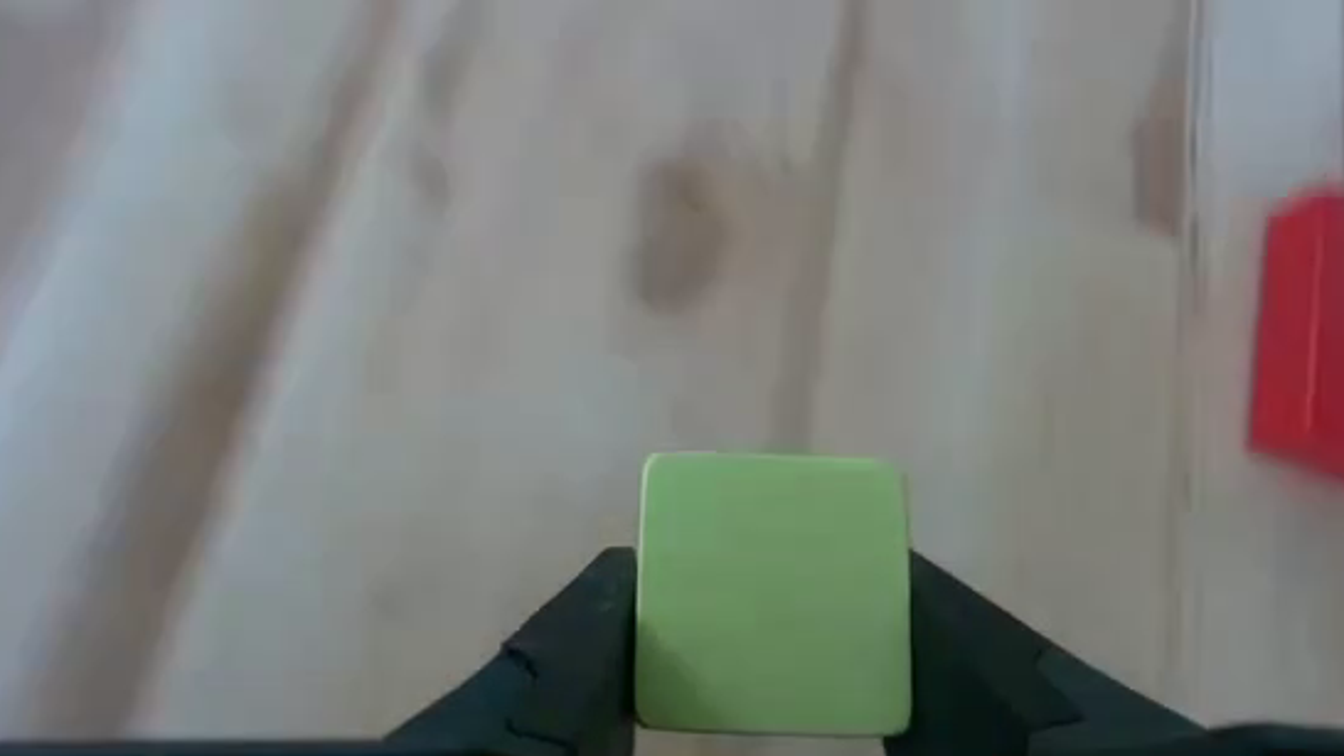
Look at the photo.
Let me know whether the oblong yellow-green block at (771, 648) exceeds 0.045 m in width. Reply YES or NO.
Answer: NO
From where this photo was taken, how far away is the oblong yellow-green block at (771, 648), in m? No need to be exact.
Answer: approx. 0.09 m
